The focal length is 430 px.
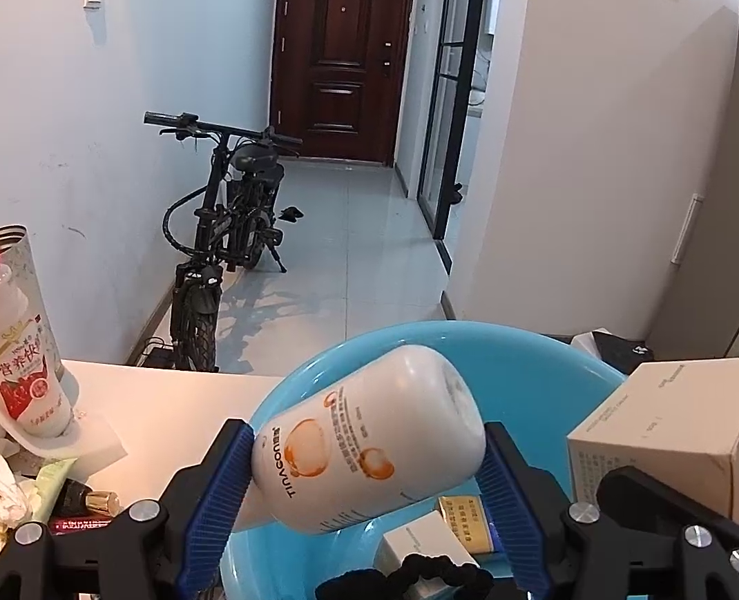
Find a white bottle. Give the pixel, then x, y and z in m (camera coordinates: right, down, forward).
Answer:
(369, 444), at (0.000, 0.031, 0.088)

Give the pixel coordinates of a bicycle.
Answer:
(223,242)

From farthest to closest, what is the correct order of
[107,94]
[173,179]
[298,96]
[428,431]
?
[298,96] → [173,179] → [107,94] → [428,431]

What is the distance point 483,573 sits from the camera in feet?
0.66

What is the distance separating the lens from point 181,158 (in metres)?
1.68

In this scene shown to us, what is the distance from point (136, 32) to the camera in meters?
1.03

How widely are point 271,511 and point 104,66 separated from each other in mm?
1330

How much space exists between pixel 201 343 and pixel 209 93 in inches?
55.55

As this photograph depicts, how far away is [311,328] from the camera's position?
1.70 meters

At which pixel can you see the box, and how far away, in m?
(679, 429), 0.086 m

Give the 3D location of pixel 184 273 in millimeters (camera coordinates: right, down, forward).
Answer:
(-545, -83, 1169)

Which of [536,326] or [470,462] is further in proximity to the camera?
[536,326]

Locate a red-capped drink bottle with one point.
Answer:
(10, 346)

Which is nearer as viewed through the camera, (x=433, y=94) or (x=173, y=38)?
(x=173, y=38)

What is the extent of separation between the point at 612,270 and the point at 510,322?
0.49 meters

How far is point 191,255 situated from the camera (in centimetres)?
120.3

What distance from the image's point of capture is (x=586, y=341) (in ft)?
4.91

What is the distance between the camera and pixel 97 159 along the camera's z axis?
1.01 meters

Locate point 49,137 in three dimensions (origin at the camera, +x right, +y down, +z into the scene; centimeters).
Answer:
(-77.2, -40.8, 75.7)

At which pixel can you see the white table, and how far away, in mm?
(169, 409), 361 mm

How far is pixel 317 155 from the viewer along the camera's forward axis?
12.447 ft

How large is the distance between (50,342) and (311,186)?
3.01m
